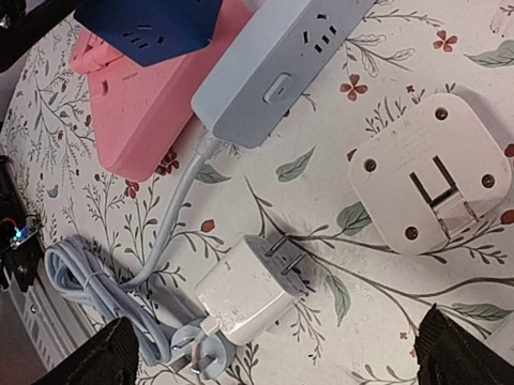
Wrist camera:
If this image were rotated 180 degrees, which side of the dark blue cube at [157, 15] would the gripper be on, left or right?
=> Left.
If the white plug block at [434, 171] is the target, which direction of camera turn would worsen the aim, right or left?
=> Left.
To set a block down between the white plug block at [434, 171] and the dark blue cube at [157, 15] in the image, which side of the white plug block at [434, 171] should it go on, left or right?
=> Left.
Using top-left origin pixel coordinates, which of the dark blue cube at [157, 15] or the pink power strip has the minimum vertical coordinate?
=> The dark blue cube.
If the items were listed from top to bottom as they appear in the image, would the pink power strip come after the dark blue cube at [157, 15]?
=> Yes.
